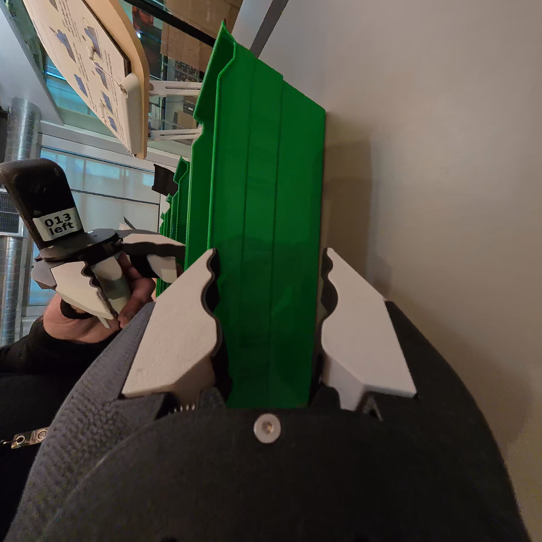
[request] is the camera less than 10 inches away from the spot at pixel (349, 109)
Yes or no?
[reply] Yes
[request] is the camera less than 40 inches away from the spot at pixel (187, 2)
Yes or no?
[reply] No
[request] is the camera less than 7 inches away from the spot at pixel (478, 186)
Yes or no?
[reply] Yes
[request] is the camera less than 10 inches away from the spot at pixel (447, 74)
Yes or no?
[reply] Yes
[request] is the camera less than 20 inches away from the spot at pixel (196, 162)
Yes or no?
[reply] Yes
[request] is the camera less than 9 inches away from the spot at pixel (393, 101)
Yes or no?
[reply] Yes
